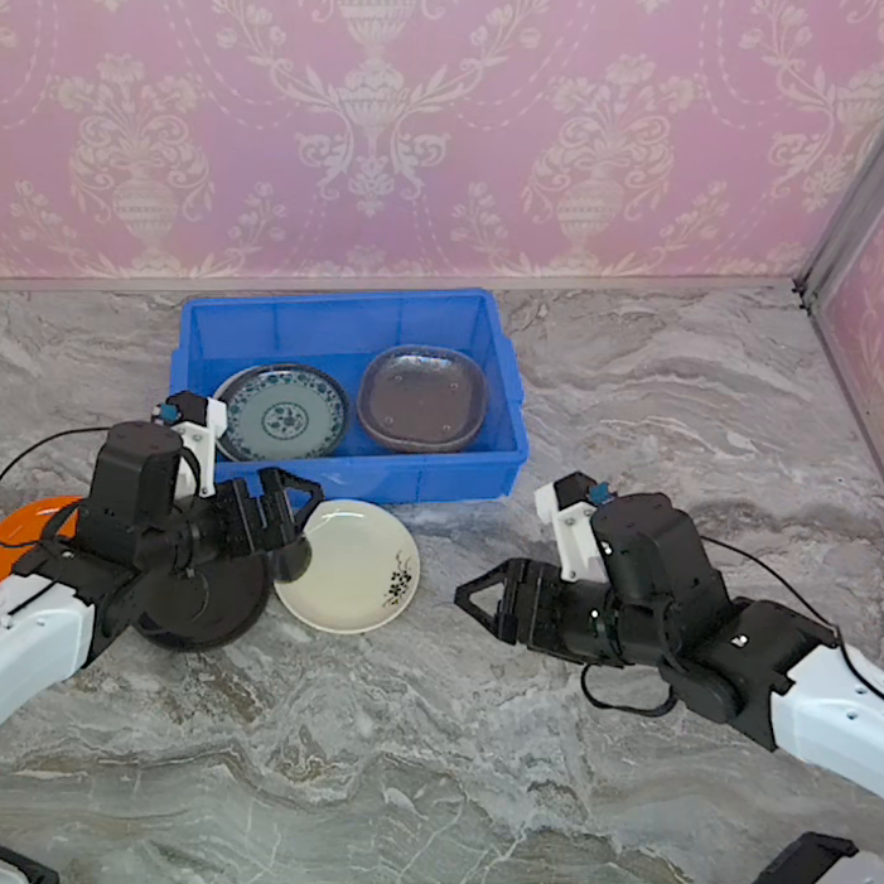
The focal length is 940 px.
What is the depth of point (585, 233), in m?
1.210
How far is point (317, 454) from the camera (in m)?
1.038
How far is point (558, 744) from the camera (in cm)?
86.3
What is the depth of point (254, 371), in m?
1.105
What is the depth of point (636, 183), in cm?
115.1
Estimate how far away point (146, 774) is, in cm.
85.0
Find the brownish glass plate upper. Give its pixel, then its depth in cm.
(420, 396), 110.0 cm
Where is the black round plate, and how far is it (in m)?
(203, 600), 0.770 m
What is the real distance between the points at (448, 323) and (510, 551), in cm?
29.4
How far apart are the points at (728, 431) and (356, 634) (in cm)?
50.6
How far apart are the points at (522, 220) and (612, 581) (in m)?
0.628
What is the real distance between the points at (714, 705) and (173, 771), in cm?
48.5
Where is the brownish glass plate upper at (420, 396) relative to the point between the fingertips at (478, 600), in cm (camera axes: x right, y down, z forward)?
-2.0, -17.2, 27.9
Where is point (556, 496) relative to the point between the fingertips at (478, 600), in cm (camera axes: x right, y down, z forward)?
5.9, -9.6, -3.6
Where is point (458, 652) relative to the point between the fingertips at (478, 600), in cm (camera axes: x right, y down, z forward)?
-0.3, 7.4, 9.6
